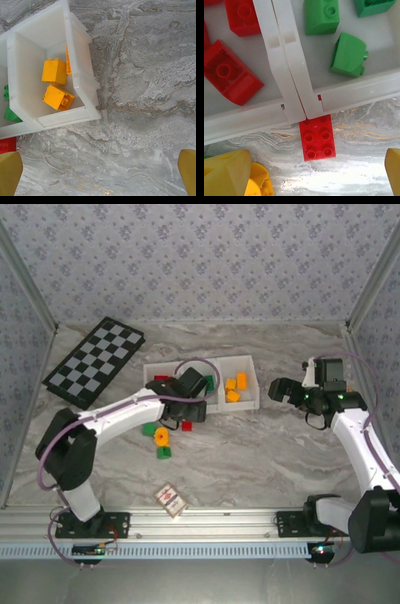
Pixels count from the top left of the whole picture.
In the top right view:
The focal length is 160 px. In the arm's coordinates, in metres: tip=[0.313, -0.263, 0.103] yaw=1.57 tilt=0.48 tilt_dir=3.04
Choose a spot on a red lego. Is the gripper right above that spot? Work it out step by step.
Red lego: at (317, 138)
Spot straight below the gripper: (313, 137)
Offset right in the image ≈ 0.003 m
Offset up in the image ≈ -0.002 m
Image right, in the arm's axes = (cos(yaw), sin(yaw)) = (cos(1.57), sin(1.57)) = (0.001, 1.000)
Image up, in the arm's axes = (-sin(yaw), cos(yaw)) = (-1.000, 0.001)
Move = offset right · image right + offset up · image up = 0.003 · (0.001, 1.000) + (-0.002) · (-1.000, 0.001) = (0.002, 0.003) m
New position = tip + move = (0.313, -0.263) + (0.002, 0.003) = (0.315, -0.260) m
Distance to move = √(0.002² + 0.003²) = 0.004 m
Lined up (within 0.02 m)? 0.004 < 0.02, so yes
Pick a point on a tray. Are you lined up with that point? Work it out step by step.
Tray: at (374, 87)
Spot straight below the gripper: (313, 137)
Offset right in the image ≈ 0.049 m
Offset up in the image ≈ 0.045 m
Image right, in the arm's axes = (cos(yaw), sin(yaw)) = (cos(1.57), sin(1.57)) = (0.001, 1.000)
Image up, in the arm's axes = (-sin(yaw), cos(yaw)) = (-1.000, 0.001)
Move = offset right · image right + offset up · image up = 0.049 · (0.001, 1.000) + 0.045 · (-1.000, 0.001) = (-0.045, 0.049) m
New position = tip + move = (0.313, -0.263) + (-0.045, 0.049) = (0.268, -0.214) m
Distance to move = √((-0.045)² + 0.049²) = 0.067 m
Lined up (within 0.02 m)? 0.067 ≥ 0.02, so no
